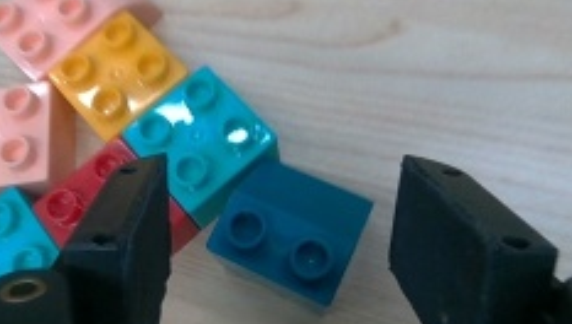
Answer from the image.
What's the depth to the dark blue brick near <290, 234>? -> 125 mm
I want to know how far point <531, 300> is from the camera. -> 75 mm
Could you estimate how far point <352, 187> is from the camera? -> 158 mm
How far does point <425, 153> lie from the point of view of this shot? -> 161 mm
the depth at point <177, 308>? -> 147 mm
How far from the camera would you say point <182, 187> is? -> 140 mm
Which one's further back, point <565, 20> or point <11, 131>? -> point <565, 20>
